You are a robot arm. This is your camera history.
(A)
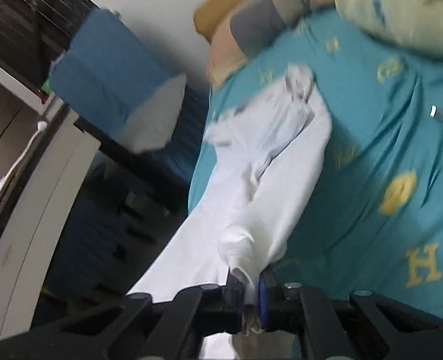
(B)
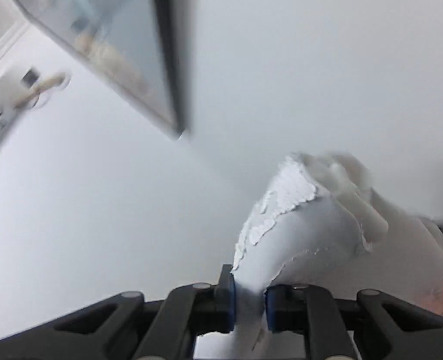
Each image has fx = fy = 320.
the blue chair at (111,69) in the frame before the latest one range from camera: 1.4 metres
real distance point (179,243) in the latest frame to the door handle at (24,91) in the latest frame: 1.1 metres
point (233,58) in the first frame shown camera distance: 1.0 metres
